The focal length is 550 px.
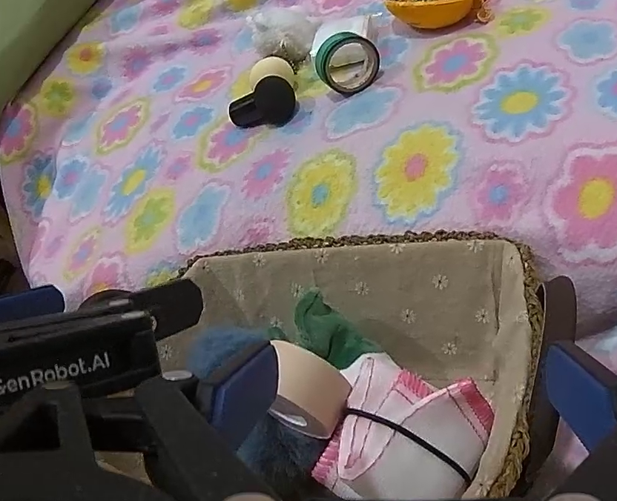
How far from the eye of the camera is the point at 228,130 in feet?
1.543

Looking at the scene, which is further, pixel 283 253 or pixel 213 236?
pixel 213 236

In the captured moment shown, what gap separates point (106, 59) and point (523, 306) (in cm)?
57.9

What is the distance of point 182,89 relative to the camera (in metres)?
0.559

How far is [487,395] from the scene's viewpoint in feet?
1.014

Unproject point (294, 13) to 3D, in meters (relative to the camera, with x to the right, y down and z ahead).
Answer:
(-0.019, -0.218, 0.484)

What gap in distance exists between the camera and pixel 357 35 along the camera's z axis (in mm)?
405

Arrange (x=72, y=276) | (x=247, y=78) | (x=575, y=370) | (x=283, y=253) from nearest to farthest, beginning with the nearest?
1. (x=575, y=370)
2. (x=283, y=253)
3. (x=72, y=276)
4. (x=247, y=78)

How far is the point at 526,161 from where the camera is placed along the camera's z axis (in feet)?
0.994

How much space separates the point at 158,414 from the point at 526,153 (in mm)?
281

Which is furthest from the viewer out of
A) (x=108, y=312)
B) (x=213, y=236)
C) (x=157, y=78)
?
(x=157, y=78)

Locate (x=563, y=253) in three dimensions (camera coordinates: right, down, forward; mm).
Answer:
(136, 2, 276)

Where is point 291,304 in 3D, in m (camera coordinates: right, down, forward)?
(-0.012, 0.036, 0.372)

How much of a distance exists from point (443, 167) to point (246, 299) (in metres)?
0.162

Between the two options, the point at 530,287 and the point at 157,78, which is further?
the point at 157,78

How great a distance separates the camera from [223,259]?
382 mm

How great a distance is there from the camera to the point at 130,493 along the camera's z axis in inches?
2.40

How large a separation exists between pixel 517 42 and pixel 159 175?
0.316 m

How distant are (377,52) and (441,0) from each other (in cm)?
7.5

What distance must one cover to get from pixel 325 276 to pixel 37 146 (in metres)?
0.430

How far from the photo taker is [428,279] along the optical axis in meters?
0.319

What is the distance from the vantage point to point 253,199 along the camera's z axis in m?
0.388

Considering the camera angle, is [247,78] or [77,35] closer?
[247,78]
